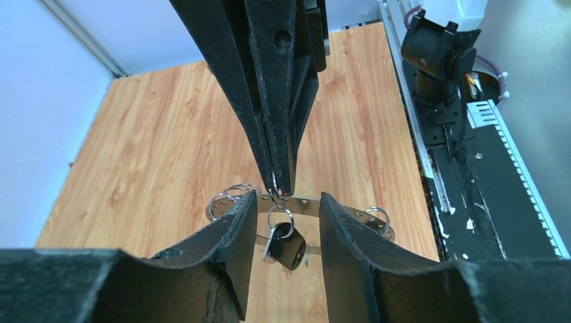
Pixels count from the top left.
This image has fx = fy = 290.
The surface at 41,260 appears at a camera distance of 33 millimeters.
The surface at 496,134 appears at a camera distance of 429 millimeters.
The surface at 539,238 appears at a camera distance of 350 millimeters.
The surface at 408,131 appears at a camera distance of 475 millimeters.
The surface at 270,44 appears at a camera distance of 126 millimeters.
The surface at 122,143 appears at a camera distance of 641 millimeters.
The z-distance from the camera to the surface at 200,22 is 121 millimeters.
